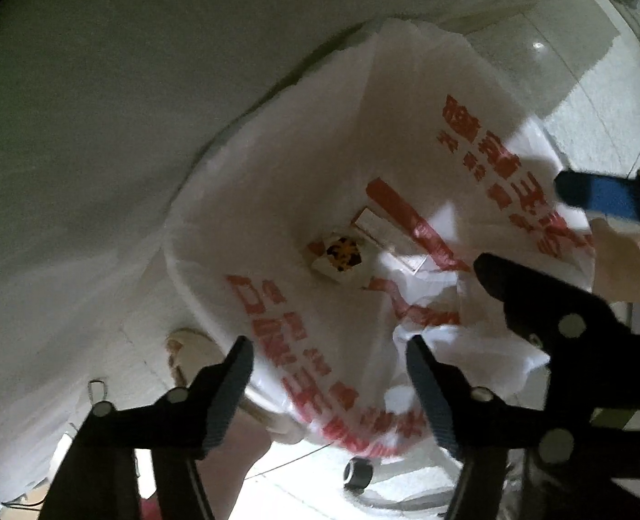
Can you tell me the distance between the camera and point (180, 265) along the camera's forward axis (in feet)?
0.481

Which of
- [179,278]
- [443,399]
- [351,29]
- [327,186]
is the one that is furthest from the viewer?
[327,186]

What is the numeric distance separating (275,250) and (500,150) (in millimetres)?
202

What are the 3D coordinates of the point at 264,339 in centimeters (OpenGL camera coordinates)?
(-3.5, -5.0, -17.0)

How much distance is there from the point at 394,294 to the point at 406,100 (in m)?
0.201

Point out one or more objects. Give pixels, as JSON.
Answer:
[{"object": "bin", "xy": [259, 407]}]

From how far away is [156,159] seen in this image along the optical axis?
0.283 ft

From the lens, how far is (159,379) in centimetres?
41.9

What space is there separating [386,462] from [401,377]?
34.6cm

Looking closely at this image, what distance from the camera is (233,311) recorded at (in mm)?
166

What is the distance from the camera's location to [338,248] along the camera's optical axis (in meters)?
0.307

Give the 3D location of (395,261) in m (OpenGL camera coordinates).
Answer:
(0.084, -0.001, -0.305)

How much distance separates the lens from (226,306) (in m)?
0.165

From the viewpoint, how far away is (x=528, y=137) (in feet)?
0.389

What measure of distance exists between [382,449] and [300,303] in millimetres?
135

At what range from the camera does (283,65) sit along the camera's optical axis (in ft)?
0.314

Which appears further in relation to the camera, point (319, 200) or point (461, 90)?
point (319, 200)

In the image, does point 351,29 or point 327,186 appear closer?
point 351,29
